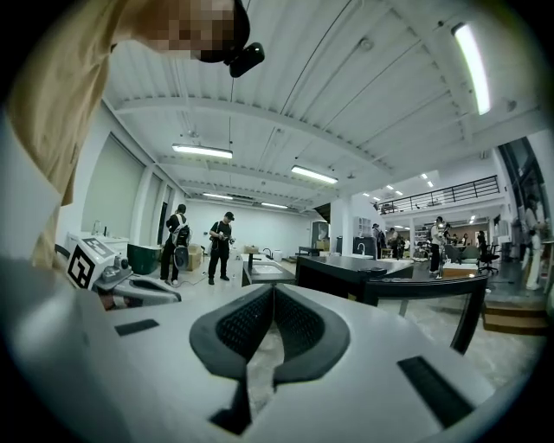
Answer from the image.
The depth at the surface at <361, 247> is 3.4 m.
The depth at the surface at <193, 202> is 5.0 m.
The depth at the surface at <256, 266> is 1.7 m.
The depth at the surface at <280, 97> is 1.4 m.
The depth at the surface at <299, 185> is 4.0 m.
The depth at the surface at <262, 132> is 2.1 m.
The 3D distance between the surface at <193, 202> and the surface at <361, 247> comes to 6.5 m.
